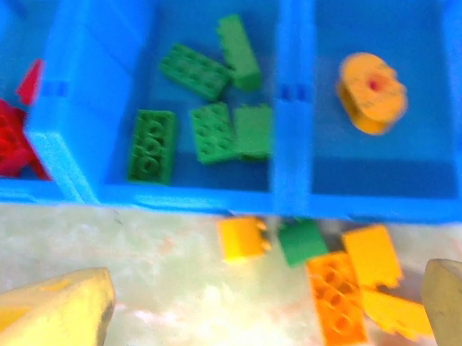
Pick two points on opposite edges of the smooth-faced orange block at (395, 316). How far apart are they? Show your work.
Physical size: about 2.5 cm
Opposite edges: (391, 333), (401, 298)
Size in the image = sqrt((401 - 391)^2 + (333 - 298)^2) = 36 px
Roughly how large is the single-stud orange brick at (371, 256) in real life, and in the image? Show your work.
Physical size: about 3.9 cm
Opposite edges: (362, 229), (381, 283)
Size in the image = sqrt((381 - 362)^2 + (283 - 229)^2) = 57 px
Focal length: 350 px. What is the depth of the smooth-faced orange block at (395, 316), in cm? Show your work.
Depth = focal length * physical size / size in the image = 350 * 2.5 / 36 = 24.3 cm
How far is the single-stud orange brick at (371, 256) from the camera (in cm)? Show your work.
Depth = focal length * physical size / size in the image = 350 * 3.9 / 57 = 23.9 cm
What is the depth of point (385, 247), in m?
0.253
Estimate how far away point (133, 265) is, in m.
0.295
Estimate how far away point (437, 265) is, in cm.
8.6
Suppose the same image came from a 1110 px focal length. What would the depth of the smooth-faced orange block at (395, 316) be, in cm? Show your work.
Depth = focal length * physical size / size in the image = 1110 * 2.5 / 36 = 77.1 cm
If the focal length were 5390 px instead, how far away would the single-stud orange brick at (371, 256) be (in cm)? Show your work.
Depth = focal length * physical size / size in the image = 5390 * 3.9 / 57 = 368.8 cm
